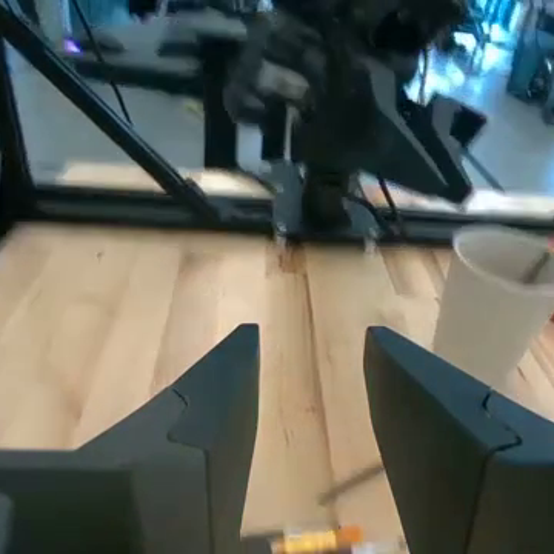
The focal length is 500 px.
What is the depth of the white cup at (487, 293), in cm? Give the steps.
Physical span ~ 7.8 cm
Endpoints: (450, 269), (541, 329)
Apparent span = sqrt((541 - 450)**2 + (329 - 269)**2) = 109 px
Depth = focal length * physical span / apparent span = 500 * 7.8 / 109 = 35.8 cm
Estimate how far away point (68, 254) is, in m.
0.540
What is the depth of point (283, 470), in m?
0.345
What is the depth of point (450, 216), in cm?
65.4
